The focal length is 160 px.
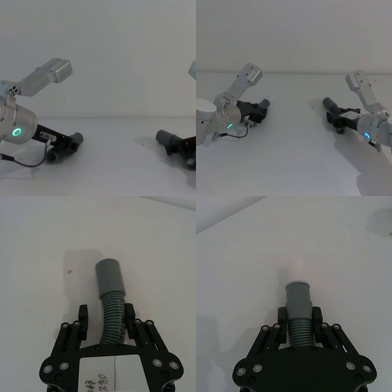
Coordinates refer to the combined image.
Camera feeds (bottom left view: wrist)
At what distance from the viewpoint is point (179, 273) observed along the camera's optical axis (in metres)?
0.186

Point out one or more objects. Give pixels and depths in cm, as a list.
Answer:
- white label (110, 369): 10.3 cm

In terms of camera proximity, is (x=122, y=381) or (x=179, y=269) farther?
(x=179, y=269)

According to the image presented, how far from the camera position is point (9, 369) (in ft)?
0.542

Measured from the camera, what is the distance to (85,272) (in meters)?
0.195

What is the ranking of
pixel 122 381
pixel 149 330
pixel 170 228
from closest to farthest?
pixel 122 381 < pixel 149 330 < pixel 170 228

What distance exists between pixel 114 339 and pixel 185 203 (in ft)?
0.679

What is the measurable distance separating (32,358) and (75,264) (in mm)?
115

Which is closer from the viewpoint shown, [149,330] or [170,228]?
[149,330]

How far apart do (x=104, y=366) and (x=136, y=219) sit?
0.185 meters

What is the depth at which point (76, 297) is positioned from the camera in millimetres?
187

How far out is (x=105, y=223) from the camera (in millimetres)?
209

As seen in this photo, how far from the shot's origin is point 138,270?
0.190m

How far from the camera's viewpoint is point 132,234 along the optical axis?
20.3 cm

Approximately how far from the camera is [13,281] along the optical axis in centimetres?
19.5

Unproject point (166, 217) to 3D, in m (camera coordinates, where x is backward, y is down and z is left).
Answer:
(-0.208, -0.101, -0.090)

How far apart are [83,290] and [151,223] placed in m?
0.124

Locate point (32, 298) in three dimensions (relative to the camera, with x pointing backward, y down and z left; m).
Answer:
(-0.189, 0.005, 0.077)
